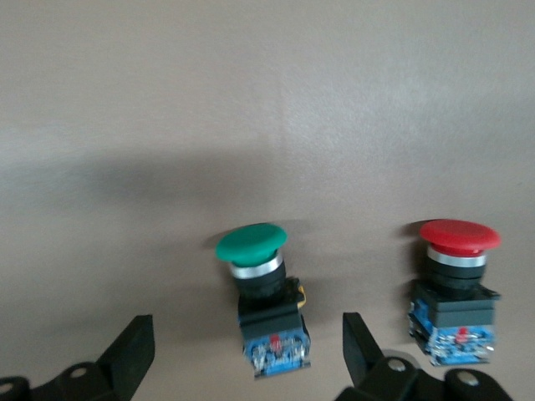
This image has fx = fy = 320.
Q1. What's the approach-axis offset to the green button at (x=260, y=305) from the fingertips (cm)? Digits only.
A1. 1.0

